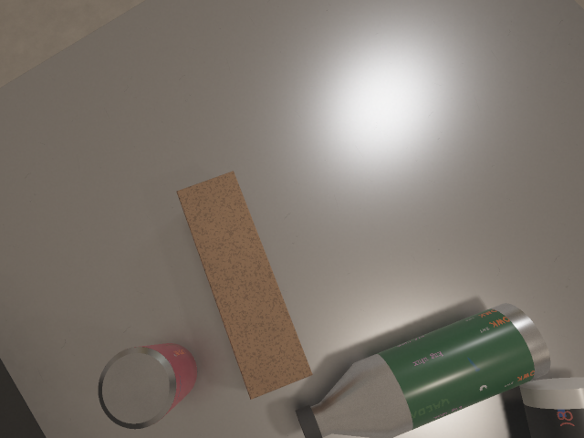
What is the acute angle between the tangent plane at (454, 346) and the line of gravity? 54 deg
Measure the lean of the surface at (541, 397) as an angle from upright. 27 deg
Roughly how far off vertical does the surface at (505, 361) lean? 81 deg
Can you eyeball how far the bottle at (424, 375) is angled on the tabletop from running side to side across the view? 22 deg
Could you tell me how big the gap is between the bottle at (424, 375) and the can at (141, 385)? 9.2 cm
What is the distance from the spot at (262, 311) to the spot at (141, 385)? 12.1 cm
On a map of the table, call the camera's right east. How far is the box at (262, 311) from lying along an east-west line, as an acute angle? 68 deg
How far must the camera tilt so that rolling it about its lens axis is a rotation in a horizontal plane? 14 deg
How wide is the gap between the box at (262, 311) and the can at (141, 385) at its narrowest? 3.9 cm
